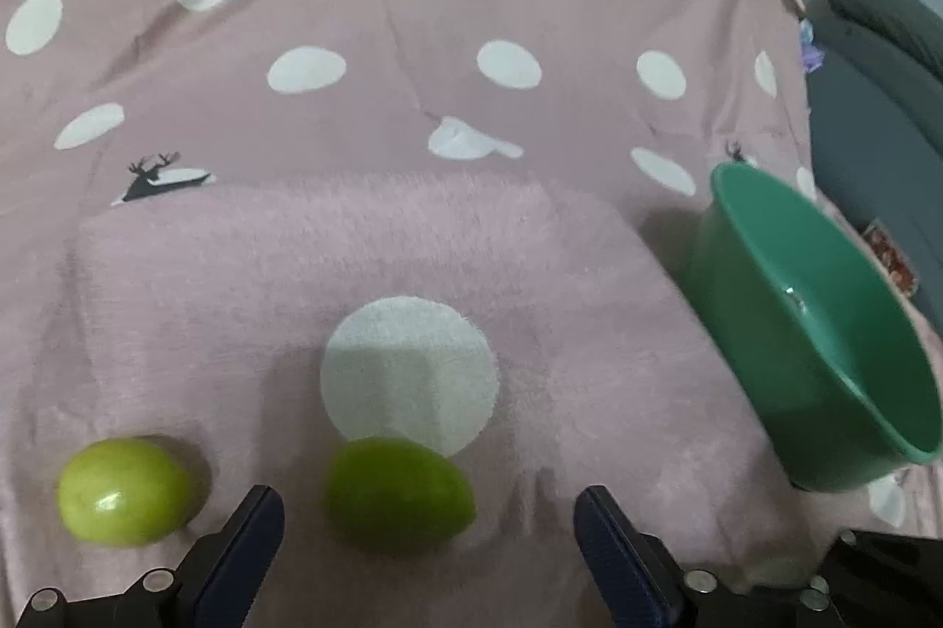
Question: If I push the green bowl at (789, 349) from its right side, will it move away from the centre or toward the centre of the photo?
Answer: Toward the centre

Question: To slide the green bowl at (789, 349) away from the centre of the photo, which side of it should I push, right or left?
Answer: Left

